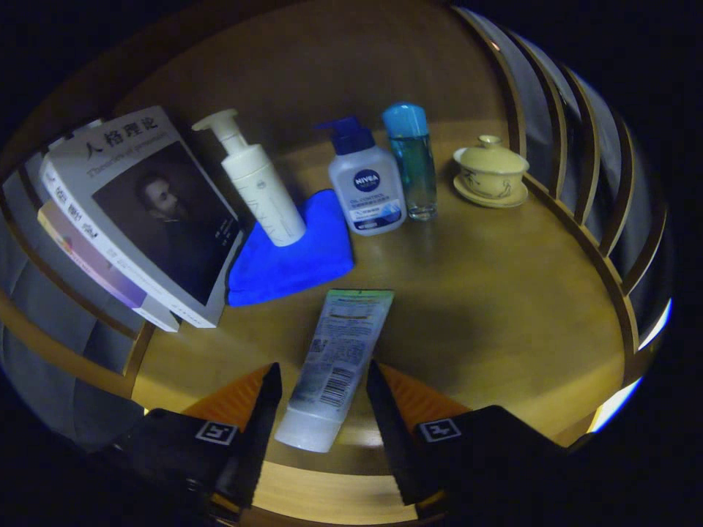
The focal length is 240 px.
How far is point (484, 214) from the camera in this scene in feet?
0.754

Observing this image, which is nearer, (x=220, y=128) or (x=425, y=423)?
(x=425, y=423)

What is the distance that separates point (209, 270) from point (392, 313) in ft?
0.616

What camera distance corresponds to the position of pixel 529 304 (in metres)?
0.149

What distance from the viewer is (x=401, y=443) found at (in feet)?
0.206

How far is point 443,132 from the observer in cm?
23.6

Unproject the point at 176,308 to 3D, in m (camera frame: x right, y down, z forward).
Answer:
(-0.166, 0.049, 0.182)

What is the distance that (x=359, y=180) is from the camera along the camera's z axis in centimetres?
19.1

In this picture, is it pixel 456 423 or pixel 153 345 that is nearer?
pixel 456 423

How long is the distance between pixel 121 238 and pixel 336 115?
0.260 metres

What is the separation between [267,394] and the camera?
0.103 meters

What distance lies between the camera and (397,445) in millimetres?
66

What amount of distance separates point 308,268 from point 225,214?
0.497 feet

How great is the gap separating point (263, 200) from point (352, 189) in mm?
84

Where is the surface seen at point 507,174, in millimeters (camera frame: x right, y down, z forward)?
(154, -100, 181)

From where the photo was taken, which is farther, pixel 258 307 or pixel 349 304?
pixel 258 307

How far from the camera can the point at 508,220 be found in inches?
8.43

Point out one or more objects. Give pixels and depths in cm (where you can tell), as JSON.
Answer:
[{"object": "wooden countertop", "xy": [497, 293], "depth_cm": 16.5}, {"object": "white tube", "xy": [340, 350]}, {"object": "folded blue cloth", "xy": [291, 260], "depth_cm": 21.8}, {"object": "saucer", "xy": [515, 195], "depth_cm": 20.4}, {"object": "blue pump", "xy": [365, 187], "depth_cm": 19.6}, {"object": "clear blue bottle", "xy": [413, 162]}]
